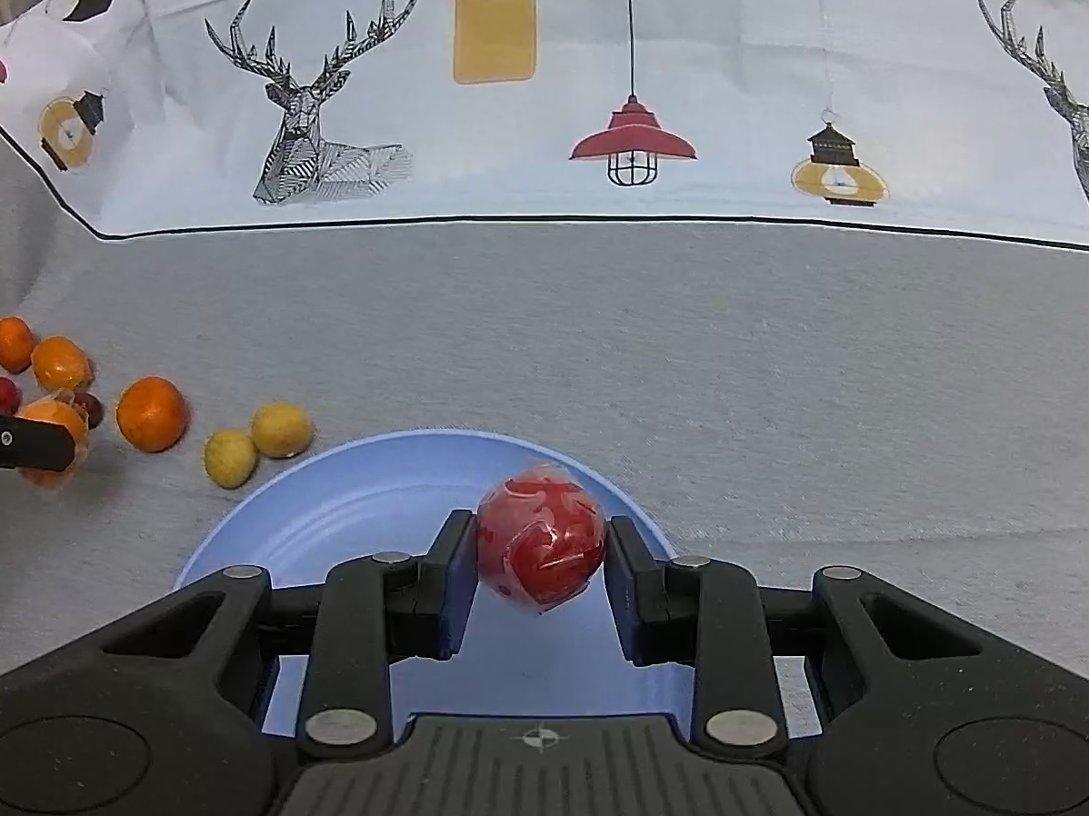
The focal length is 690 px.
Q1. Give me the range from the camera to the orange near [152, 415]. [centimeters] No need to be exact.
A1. Maybe 30 centimeters.

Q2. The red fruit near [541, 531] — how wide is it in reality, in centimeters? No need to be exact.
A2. Something like 3 centimeters.

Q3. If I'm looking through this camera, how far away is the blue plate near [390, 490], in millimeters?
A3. Looks like 274 millimeters.

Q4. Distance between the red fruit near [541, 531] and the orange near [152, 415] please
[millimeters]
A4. It comes to 256 millimeters.

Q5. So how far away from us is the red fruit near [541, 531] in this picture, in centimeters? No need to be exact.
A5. The depth is 13 centimeters.

